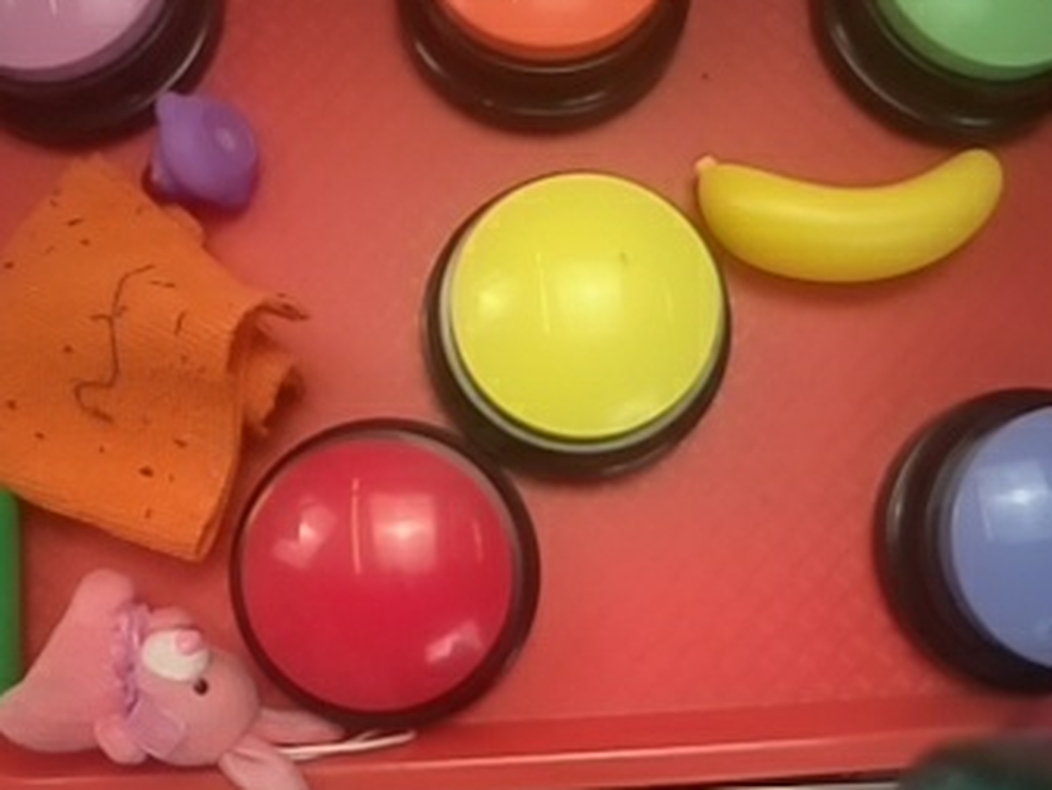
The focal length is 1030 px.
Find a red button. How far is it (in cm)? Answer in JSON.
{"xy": [385, 569], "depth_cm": 26.5}
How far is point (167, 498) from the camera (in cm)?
28.1
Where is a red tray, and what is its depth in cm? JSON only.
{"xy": [803, 682], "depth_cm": 29.6}
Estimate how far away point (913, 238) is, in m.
0.28
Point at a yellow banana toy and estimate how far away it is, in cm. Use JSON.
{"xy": [847, 220], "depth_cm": 28.2}
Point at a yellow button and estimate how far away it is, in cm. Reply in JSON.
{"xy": [582, 313], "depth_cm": 27.1}
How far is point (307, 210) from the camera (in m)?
0.31
